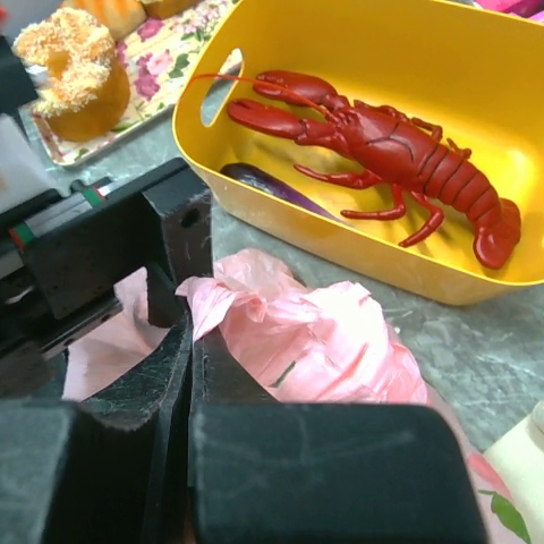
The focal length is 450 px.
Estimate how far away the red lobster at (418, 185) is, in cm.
38.9
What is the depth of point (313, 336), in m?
0.172
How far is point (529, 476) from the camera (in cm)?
32.0
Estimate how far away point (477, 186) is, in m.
0.359
